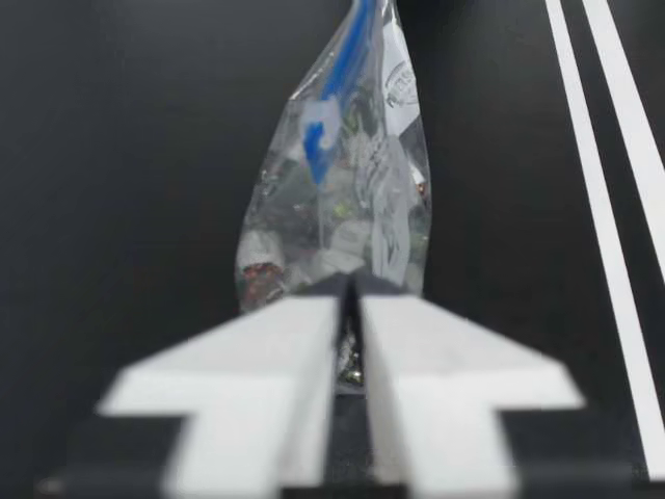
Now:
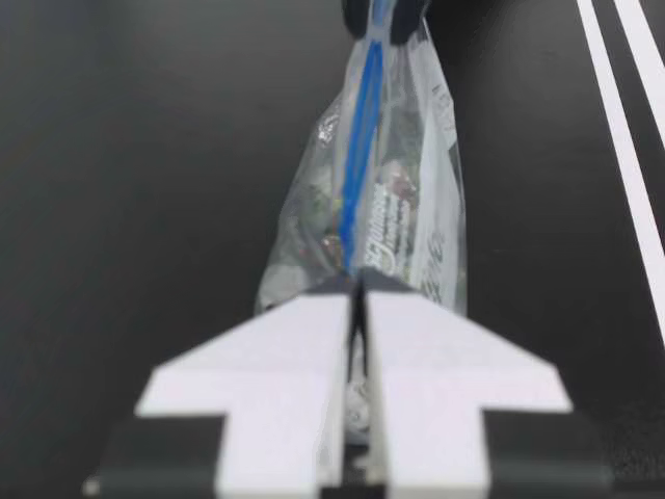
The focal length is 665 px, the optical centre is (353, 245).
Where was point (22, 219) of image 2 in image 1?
[9, 191]
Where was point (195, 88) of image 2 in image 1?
[174, 66]
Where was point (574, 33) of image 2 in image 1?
[537, 14]
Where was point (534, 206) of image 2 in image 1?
[495, 176]
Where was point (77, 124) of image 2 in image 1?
[59, 100]
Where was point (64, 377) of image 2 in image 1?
[54, 336]
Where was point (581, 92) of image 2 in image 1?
[542, 70]
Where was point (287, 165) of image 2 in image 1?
[262, 139]
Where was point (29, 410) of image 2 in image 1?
[21, 366]
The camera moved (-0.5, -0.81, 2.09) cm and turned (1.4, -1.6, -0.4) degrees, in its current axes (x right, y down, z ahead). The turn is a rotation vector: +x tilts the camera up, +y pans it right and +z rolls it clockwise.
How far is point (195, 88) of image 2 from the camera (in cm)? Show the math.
In image 1: (174, 66)
Lens distortion: small
Corrected for the turn = (174, 66) rotated by (-1.4, 1.6, 0.4) degrees = (196, 83)
Shift in y = 83 − 88 = -5 px, too small to triangulate
Depth ≈ 39.7 cm
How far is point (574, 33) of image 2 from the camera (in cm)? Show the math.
In image 1: (537, 14)
Lens distortion: small
Corrected for the turn = (537, 14) rotated by (-1.4, 1.6, 0.4) degrees = (557, 32)
Shift in x = 557 − 574 = -17 px
Pixels from centre = 557 − 353 = 204 px
Depth = (focal length × move right − pixels from centre × move ahead) ÷ shift = (665 × (-0.5) − 204 × 2.09) ÷ (-17) = (-332.5 − 426.36) ÷ (-17) = -758.86 ÷ (-17) = 44.6 cm
